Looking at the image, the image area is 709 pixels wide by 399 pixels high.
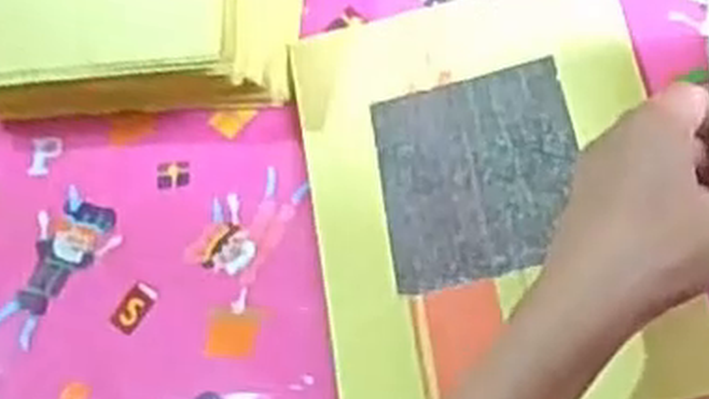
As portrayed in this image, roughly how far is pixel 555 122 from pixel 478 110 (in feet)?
0.12

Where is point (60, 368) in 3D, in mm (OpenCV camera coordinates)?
(-131, 78, 544)

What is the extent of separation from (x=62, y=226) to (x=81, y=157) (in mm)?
41

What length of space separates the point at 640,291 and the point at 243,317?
0.730 feet

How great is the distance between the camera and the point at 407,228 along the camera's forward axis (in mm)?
513

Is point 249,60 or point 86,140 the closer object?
point 249,60

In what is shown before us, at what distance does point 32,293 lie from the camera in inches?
22.25

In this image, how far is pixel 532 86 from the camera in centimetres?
53.5

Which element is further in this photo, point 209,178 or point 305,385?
point 209,178

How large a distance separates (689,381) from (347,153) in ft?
0.63

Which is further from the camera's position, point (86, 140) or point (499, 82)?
point (86, 140)

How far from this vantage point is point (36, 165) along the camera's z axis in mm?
604

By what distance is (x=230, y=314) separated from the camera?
0.53 metres

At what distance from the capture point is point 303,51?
1.916 feet

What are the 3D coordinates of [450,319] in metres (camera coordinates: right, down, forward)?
(0.041, 0.051, 0.486)

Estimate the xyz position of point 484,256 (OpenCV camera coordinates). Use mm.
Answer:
(57, 25, 498)

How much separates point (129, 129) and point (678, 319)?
0.30m

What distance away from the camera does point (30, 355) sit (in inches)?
21.71

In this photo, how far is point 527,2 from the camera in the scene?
1.845 feet

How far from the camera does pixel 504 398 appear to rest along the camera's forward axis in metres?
0.34

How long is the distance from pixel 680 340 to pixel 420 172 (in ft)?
0.48
